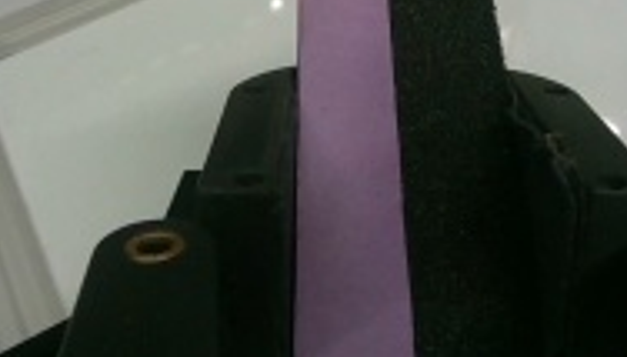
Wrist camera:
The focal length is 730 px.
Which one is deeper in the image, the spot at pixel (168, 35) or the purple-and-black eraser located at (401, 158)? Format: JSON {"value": "spot at pixel (168, 35)"}
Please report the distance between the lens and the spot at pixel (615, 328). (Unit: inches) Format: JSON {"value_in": 3.0}
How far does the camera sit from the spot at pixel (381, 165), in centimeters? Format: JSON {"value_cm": 8.8}
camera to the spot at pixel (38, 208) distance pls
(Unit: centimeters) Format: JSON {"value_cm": 20.7}
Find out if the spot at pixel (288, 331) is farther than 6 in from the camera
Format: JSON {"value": false}
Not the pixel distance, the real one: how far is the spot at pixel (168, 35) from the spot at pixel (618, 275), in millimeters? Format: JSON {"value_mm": 190}
